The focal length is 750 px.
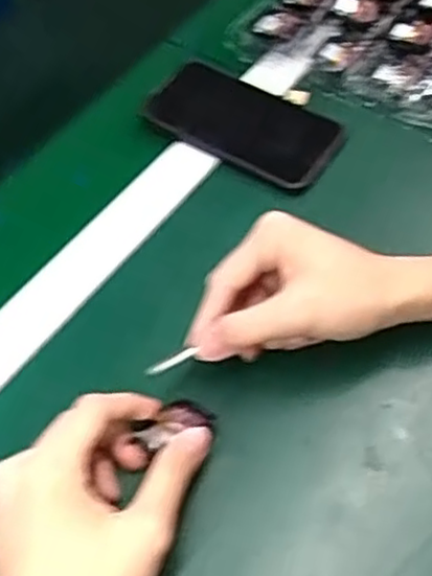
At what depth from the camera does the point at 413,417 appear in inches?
18.32

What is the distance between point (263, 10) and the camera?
0.644 meters

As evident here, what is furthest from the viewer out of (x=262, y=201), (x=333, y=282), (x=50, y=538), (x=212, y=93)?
(x=212, y=93)

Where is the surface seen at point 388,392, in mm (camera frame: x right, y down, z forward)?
(109, 66, 474)

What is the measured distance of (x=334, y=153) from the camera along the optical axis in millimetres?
561

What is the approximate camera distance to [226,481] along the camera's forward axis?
454 mm

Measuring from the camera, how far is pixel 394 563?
1.389 ft

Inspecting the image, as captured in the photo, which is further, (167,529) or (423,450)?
(423,450)

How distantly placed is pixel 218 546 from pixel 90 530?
0.077 meters

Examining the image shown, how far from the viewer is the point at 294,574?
16.81 inches

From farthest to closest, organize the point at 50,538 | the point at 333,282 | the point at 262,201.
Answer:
1. the point at 262,201
2. the point at 333,282
3. the point at 50,538

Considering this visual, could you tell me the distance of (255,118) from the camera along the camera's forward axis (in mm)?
592

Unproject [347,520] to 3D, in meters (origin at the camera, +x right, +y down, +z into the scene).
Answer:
(0.076, 0.132, 0.438)

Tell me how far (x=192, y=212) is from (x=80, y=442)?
0.684ft

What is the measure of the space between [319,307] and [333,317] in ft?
0.034

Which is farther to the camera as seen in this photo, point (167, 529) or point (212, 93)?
point (212, 93)

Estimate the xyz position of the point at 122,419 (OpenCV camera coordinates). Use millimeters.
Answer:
(-55, 78, 465)

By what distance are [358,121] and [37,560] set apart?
0.378 meters

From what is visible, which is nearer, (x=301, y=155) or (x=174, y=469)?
(x=174, y=469)

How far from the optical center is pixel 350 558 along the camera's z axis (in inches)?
16.85

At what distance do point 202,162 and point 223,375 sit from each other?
0.196m

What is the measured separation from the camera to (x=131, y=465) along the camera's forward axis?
0.464 meters
